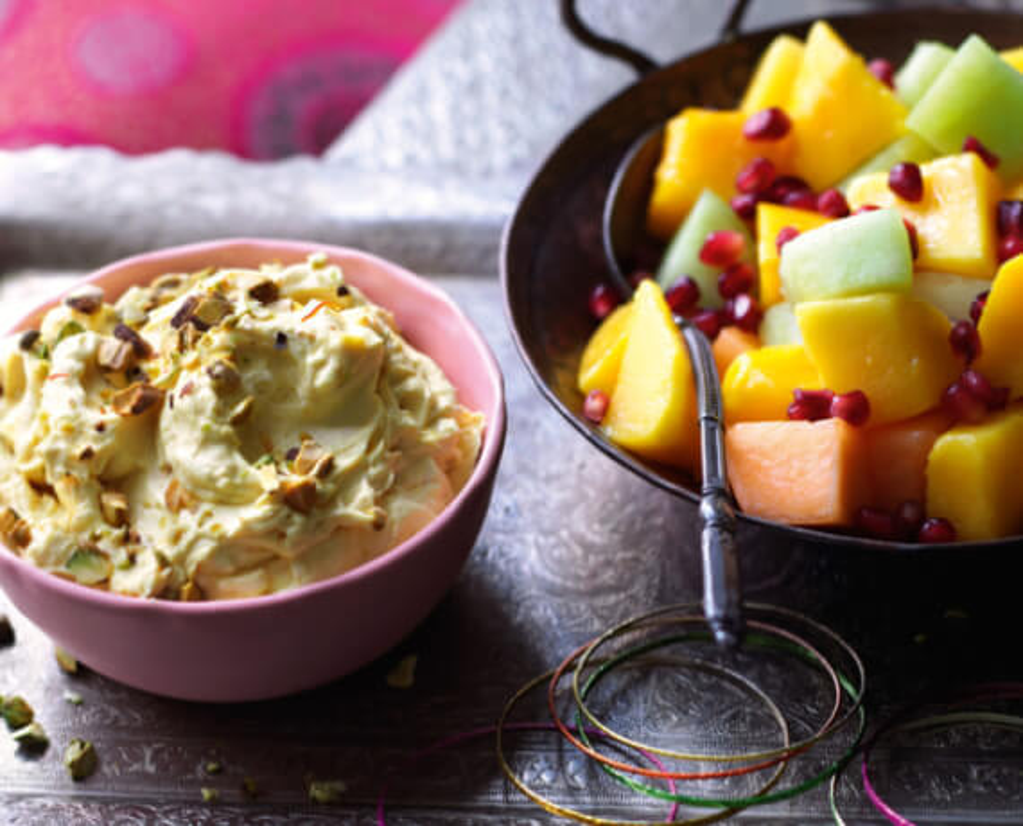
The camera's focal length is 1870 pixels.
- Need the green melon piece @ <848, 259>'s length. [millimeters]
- 29 mm
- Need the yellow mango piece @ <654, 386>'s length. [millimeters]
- 41 mm
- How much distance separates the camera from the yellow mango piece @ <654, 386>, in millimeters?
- 424 mm
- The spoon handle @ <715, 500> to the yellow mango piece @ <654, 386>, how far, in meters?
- 0.044 m
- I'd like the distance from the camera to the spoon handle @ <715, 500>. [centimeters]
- 38.9 cm
